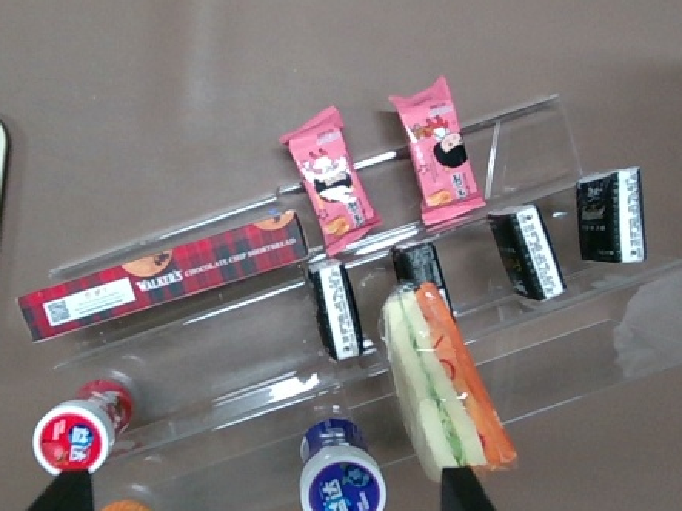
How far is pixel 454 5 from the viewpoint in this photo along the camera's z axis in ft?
1.970

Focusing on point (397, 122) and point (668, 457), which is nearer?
point (397, 122)

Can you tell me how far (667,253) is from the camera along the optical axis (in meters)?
0.630

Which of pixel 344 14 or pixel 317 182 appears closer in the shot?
pixel 317 182

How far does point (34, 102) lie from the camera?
22.32 inches

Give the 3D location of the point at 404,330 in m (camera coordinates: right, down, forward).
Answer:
(0.045, 0.054, 0.428)

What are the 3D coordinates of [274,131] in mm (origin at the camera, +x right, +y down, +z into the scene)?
(-66, -123, 589)

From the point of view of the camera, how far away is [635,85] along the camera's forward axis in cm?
62.0

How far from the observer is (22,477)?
1.896 feet

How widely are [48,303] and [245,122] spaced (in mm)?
252

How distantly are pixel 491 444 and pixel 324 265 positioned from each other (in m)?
0.181

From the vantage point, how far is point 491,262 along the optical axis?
2.015 feet

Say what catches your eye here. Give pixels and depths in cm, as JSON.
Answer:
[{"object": "sandwich", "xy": [445, 382], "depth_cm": 39.9}, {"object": "blue-capped cup", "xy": [342, 484], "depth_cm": 37.3}]

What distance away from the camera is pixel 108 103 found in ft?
1.882

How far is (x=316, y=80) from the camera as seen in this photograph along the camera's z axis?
1.939 ft

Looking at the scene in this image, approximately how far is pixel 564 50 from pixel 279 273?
364 mm

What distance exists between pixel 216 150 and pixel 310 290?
0.197 metres
